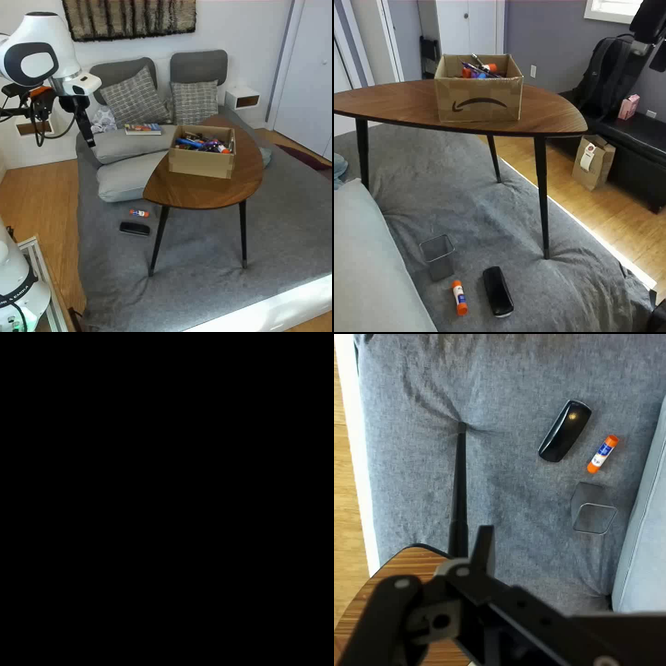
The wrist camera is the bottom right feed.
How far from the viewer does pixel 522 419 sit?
30.13 inches

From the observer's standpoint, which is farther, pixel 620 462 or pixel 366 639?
pixel 620 462

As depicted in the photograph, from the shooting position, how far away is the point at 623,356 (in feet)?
2.348

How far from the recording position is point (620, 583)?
0.907 metres

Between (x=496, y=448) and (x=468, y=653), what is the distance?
72.1 cm

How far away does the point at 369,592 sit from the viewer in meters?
0.391

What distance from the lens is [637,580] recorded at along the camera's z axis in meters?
0.830

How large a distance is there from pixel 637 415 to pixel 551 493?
284mm

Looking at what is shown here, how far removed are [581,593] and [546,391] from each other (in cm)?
62.1

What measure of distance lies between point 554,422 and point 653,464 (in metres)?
0.243

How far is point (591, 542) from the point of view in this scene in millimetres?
944

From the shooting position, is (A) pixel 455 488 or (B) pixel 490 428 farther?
(B) pixel 490 428

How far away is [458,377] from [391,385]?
143mm

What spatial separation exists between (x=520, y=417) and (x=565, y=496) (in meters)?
0.251

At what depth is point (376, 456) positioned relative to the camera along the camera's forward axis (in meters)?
0.828

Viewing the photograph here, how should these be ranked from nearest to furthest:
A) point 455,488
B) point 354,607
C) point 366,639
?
point 366,639, point 354,607, point 455,488

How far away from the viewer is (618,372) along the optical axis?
28.61 inches

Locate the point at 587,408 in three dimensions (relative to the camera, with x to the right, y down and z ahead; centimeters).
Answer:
(19.3, -20.1, 73.1)

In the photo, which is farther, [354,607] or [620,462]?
[620,462]

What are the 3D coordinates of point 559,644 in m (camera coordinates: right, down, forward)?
(0.013, 0.032, 0.074)

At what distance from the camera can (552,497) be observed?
2.924 ft

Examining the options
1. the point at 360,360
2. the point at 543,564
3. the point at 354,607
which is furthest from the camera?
the point at 543,564

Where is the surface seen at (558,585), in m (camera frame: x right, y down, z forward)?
(0.179, 0.262, 1.017)
